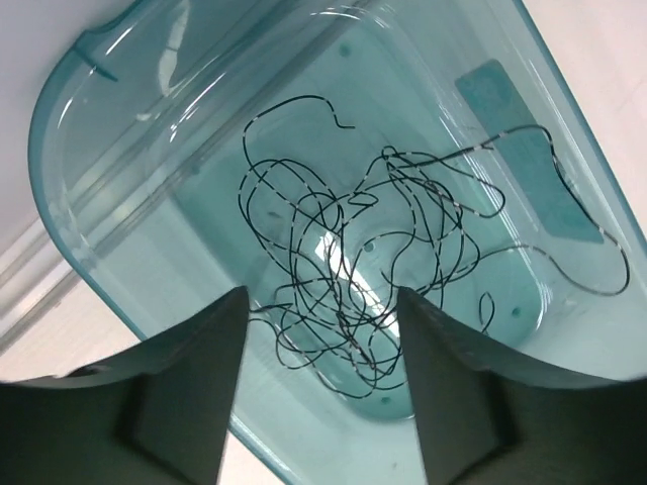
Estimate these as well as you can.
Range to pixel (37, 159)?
7.4 inches
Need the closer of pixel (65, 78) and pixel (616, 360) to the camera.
pixel (65, 78)
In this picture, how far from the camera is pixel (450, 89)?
10.0 inches
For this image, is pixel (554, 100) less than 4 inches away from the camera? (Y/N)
N
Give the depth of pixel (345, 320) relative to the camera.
12.1 inches
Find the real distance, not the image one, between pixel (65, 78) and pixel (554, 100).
9.3 inches
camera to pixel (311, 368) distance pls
12.5 inches
